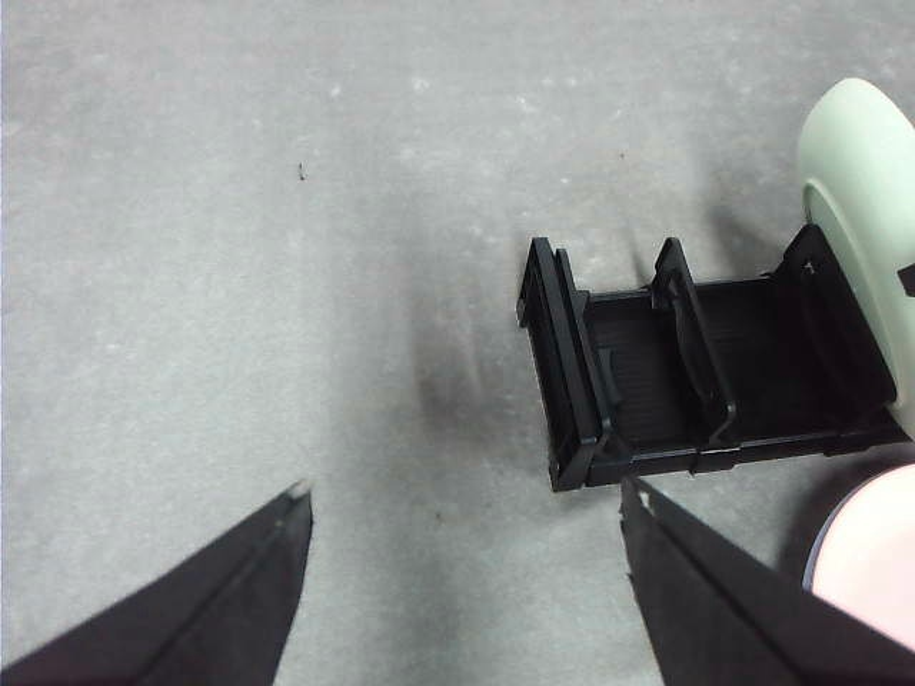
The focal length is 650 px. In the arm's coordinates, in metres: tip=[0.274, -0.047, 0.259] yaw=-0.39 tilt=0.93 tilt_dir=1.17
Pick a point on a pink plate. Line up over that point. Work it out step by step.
Pink plate: pixel (872, 559)
Going straight down, the gripper lands at: (463, 662)
Error right in the picture ~ 0.218 m
Error up in the picture ~ 0.048 m
Picture right, in the arm's axes = (cos(yaw), sin(yaw)) = (cos(-0.39), sin(-0.39)) = (0.925, -0.380)
Picture up, in the arm's axes = (-sin(yaw), cos(yaw)) = (0.380, 0.925)
Move = error right * picture right + error up * picture up = 0.218 * (0.925, -0.380) + 0.048 * (0.380, 0.925) = (0.220, -0.038) m
New position = tip + move = (0.274, -0.047) + (0.220, -0.038) = (0.494, -0.085) m
Length of the move = sqrt(0.220**2 + (-0.038)**2) = 0.223 m
Lined up already (within 0.02 m)? 0.223 >= 0.02, so no
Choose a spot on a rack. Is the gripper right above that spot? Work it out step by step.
Rack: pixel (644, 372)
Going straight down, the gripper lands at: (463, 662)
Error right in the picture ~ 0.110 m
Error up in the picture ~ 0.158 m
Picture right, in the arm's axes = (cos(yaw), sin(yaw)) = (cos(-0.39), sin(-0.39)) = (0.925, -0.380)
Picture up, in the arm's axes = (-sin(yaw), cos(yaw)) = (0.380, 0.925)
Move = error right * picture right + error up * picture up = 0.110 * (0.925, -0.380) + 0.158 * (0.380, 0.925) = (0.162, 0.104) m
New position = tip + move = (0.274, -0.047) + (0.162, 0.104) = (0.436, 0.057) m
Length of the move = sqrt(0.162**2 + 0.104**2) = 0.193 m
Lined up (within 0.02 m)? 0.193 >= 0.02, so no
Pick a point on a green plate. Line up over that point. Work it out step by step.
Green plate: pixel (858, 187)
Going straight down, the gripper lands at: (463, 662)
Error right in the picture ~ 0.163 m
Error up in the picture ~ 0.160 m
Picture right, in the arm's axes = (cos(yaw), sin(yaw)) = (cos(-0.39), sin(-0.39)) = (0.925, -0.380)
Picture up, in the arm's axes = (-sin(yaw), cos(yaw)) = (0.380, 0.925)
Move = error right * picture right + error up * picture up = 0.163 * (0.925, -0.380) + 0.160 * (0.380, 0.925) = (0.212, 0.086) m
New position = tip + move = (0.274, -0.047) + (0.212, 0.086) = (0.486, 0.039) m
Length of the move = sqrt(0.212**2 + 0.086**2) = 0.229 m
Lined up already (within 0.02 m)? 0.229 >= 0.02, so no
